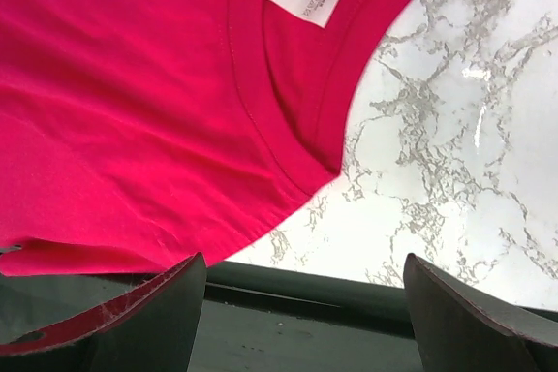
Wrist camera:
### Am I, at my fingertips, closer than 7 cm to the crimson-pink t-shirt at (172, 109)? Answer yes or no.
No.

